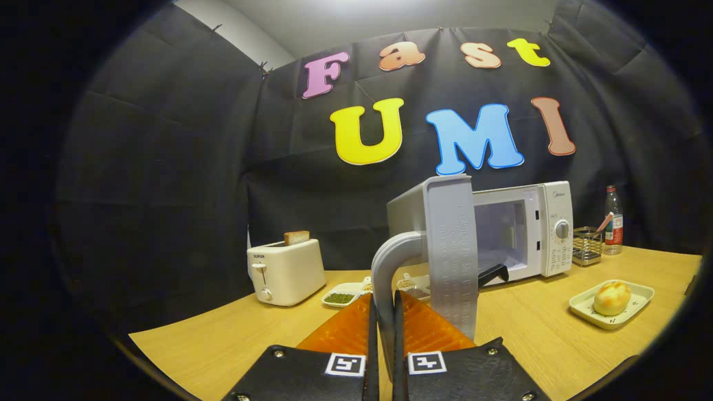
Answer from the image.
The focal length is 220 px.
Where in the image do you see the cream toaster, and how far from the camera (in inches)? (286,270), 18.5 inches
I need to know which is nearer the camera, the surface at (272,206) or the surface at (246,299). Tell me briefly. The surface at (246,299), it seems.
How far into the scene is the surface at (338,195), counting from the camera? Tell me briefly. About 33.4 inches from the camera.
